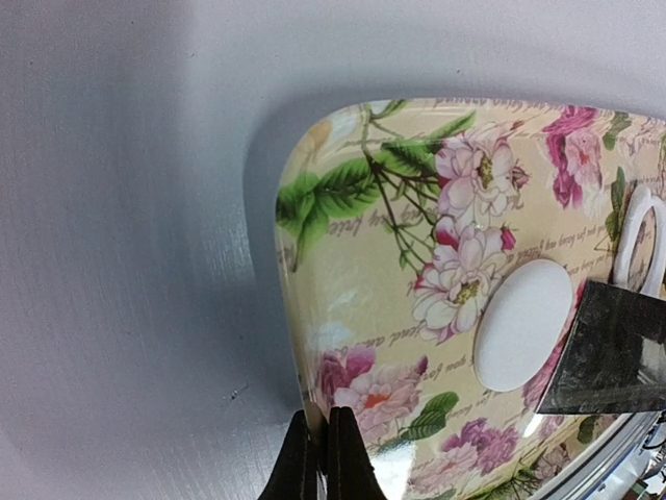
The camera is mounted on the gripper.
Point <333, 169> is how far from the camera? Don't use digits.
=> Eighty-four millimetres.
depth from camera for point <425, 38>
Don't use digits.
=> Eighty-eight millimetres.
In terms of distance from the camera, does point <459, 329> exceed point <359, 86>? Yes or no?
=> Yes.
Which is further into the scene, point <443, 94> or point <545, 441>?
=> Point <545, 441>.
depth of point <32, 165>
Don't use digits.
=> Sixty-three millimetres.
